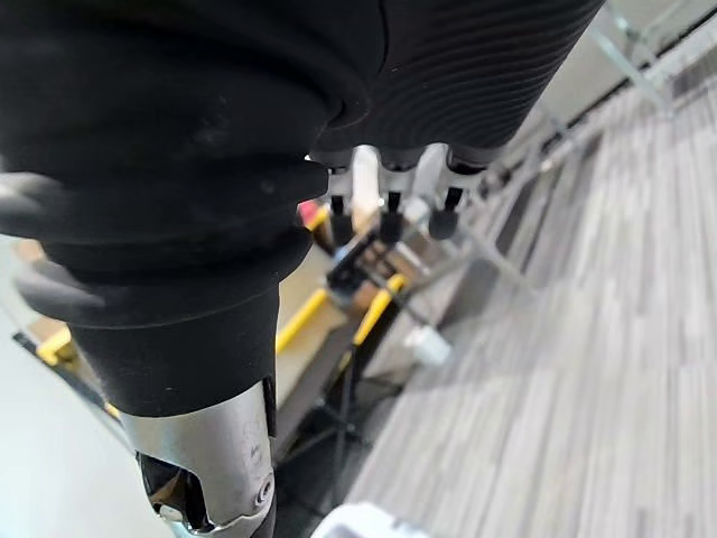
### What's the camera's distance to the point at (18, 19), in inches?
1.5 in.

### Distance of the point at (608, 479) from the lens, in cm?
64.2 cm.

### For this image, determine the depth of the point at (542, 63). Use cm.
6.6 cm.

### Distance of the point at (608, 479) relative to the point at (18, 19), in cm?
90.4 cm.

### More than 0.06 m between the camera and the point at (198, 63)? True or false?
False.

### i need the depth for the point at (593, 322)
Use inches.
37.7 in.

